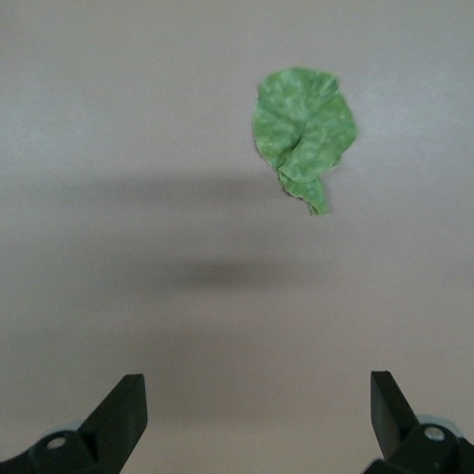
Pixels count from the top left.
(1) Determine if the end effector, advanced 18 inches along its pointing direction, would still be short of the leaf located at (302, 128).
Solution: no
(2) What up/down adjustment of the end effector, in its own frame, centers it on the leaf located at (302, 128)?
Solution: 5.7 inches up
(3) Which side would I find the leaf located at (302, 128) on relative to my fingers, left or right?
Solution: right
